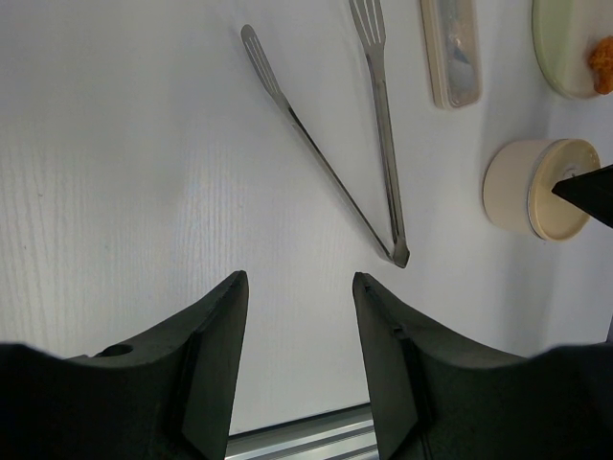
Q: What forward distance along the gripper's pointing direction separates the fingertips from the translucent oblong case at pixel (451,53)?
A: approximately 0.295 meters
Q: fingertips to the lunch box at pixel (536,187), forward component along the gripper's axis only?
A: approximately 0.210 meters
Q: Lateral shift needed to align the end effector with the lunch box at pixel (536,187)?
A: 0.242 meters to the right
Q: How far apart sideways are the gripper tips and the translucent oblong case at pixel (451,53), and in what direction?
A: 0.143 meters to the right
